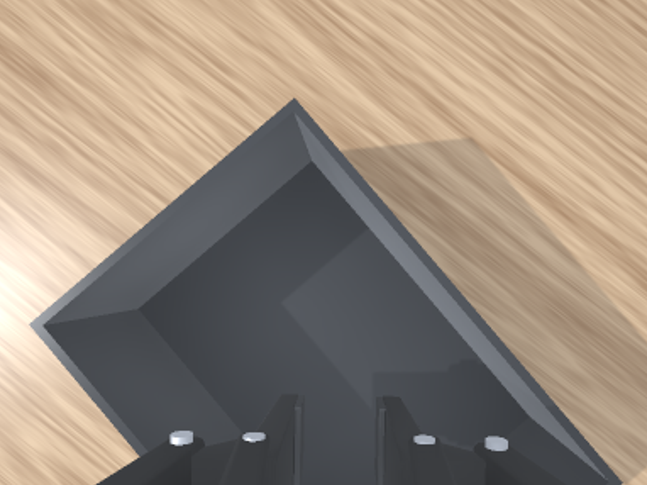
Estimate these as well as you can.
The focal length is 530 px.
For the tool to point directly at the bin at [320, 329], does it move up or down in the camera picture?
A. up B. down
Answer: A. up
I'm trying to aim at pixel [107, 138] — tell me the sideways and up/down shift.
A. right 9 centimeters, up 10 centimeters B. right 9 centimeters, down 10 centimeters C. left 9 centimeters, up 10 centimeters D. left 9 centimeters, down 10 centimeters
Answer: C. left 9 centimeters, up 10 centimeters
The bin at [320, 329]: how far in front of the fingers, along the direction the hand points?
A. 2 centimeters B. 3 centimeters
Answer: B. 3 centimeters
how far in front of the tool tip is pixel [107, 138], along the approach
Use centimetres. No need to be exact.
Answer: 4 centimeters
